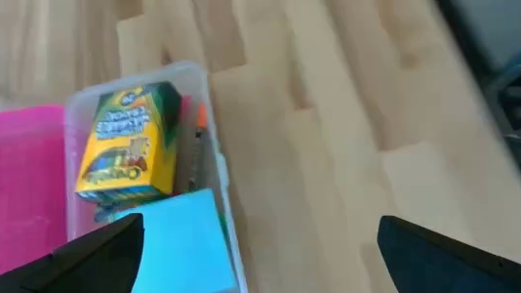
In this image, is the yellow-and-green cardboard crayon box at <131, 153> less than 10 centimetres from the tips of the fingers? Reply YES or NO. NO
